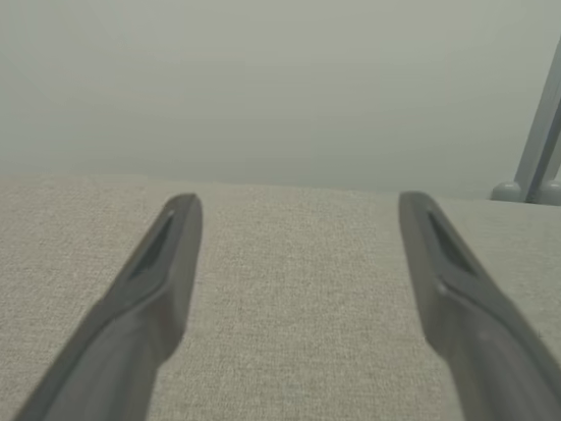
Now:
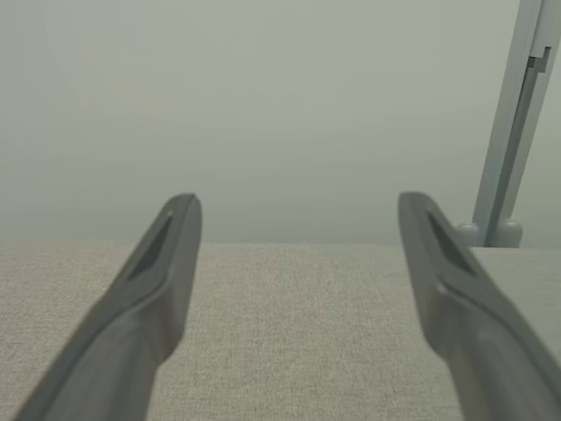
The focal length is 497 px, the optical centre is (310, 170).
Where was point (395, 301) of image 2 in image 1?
hidden
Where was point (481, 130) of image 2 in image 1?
[531, 85]
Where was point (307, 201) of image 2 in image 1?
[344, 151]
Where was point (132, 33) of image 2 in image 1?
out of view
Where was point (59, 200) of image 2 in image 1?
[92, 137]
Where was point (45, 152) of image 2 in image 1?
[79, 87]
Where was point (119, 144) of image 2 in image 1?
[154, 82]
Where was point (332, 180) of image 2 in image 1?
[370, 131]
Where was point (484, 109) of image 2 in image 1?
[536, 62]
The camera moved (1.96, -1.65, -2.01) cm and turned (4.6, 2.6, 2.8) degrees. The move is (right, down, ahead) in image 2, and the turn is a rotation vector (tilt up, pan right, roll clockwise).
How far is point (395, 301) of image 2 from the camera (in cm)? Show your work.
In image 1: hidden, so can't triangulate
Estimated depth: about 34.9 cm
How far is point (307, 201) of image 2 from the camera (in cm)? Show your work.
In image 1: (344, 151)
Lens distortion: small
Corrected for the turn = (344, 151) rotated by (-4.6, -2.6, -2.8) degrees = (321, 190)
Shift in x = 321 - 307 = 14 px
Pixels from centre = 321 - 310 = 11 px
Depth = (focal length * move right - pixels from centre * move ahead) / shift = (497 * 1.96 - 11 * (-2.01)) / 14 = (974.12 - (-22.11)) / 14 = 996.23 / 14 = 71.2 cm
